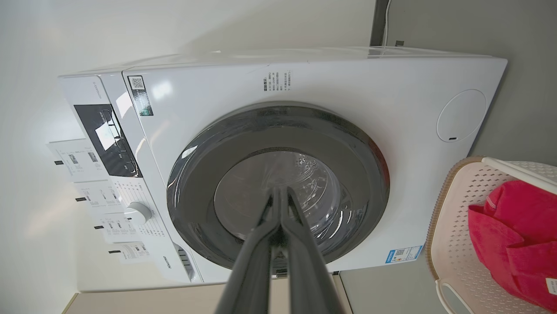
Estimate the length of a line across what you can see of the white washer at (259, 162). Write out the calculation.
Real size ~ 74.8 cm
Opposite edges: (111, 175), (470, 145)
Size in pixels = sqrt((470 - 111)**2 + (175 - 145)**2) = 360 px
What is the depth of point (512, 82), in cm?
36.5
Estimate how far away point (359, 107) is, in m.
0.373
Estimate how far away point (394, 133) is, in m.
0.405
